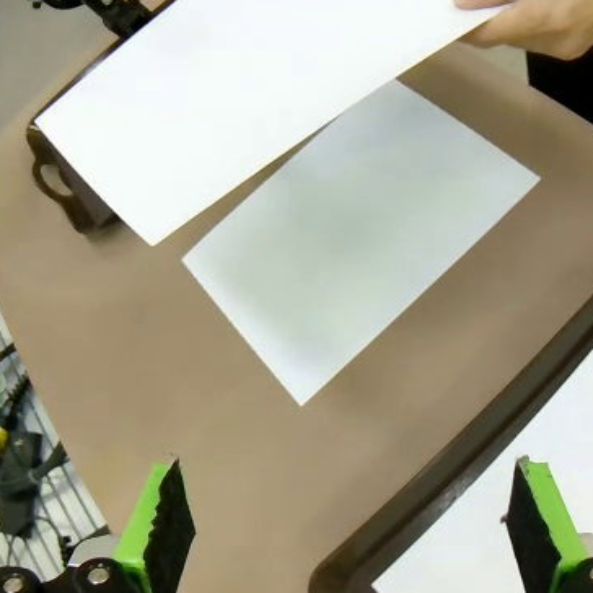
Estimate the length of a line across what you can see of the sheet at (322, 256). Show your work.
True size ≈ 29.3 cm
Edge pixels: (241, 333), (462, 126)
Apparent size = √((462 - 241)² + (333 - 126)²) = 303 px
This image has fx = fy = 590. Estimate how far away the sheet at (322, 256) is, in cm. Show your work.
Distance = focal length × true size / apparent size = 590 × 29.3 / 303 = 57.1 cm
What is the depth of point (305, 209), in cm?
56.6
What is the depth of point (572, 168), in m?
0.505
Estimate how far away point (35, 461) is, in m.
0.701
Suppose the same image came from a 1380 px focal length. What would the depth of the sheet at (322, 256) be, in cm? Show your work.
Distance = focal length × true size / apparent size = 1380 × 29.3 / 303 = 133.4 cm
